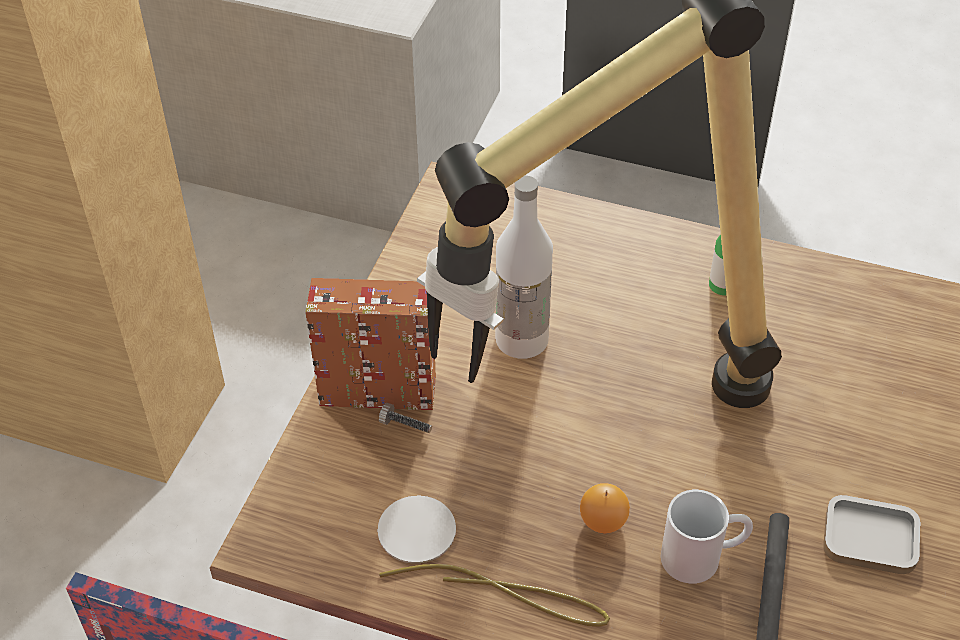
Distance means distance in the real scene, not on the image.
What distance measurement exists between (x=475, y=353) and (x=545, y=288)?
27.2 cm

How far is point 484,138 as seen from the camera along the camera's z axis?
347.9 cm

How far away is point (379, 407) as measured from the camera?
6.304 feet

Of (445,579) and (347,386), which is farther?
(347,386)

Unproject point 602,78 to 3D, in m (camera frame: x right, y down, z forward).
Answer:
(0.126, -0.248, 1.439)

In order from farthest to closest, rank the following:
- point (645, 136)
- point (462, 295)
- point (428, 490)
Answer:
point (645, 136) > point (428, 490) > point (462, 295)

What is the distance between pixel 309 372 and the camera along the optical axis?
2.98 m

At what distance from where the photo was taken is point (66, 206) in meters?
2.23

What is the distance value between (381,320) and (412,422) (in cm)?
17.3

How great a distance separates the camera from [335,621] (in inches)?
101.92

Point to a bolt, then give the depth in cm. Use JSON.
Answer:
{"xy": [397, 417], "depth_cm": 189.0}

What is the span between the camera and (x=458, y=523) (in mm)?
1799

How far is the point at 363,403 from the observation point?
1916 millimetres

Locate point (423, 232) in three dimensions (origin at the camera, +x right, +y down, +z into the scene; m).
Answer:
(-0.087, -0.134, 2.149)

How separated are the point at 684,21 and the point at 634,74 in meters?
0.07

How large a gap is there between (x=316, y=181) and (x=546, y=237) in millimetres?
1461

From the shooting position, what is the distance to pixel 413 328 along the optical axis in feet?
5.89

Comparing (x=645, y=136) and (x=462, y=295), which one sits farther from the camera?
(x=645, y=136)
